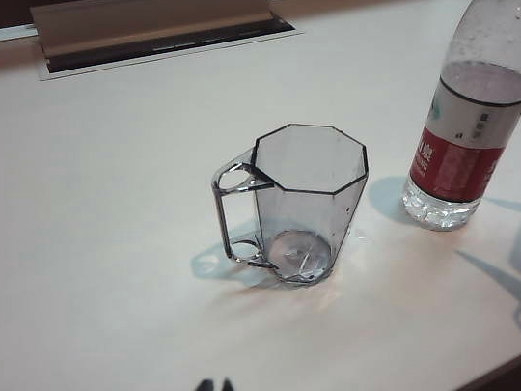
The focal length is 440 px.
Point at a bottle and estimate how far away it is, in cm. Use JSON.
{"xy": [503, 38], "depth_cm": 28.0}
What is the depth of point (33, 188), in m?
0.425
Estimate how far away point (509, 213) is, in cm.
40.4
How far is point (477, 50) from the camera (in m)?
0.289
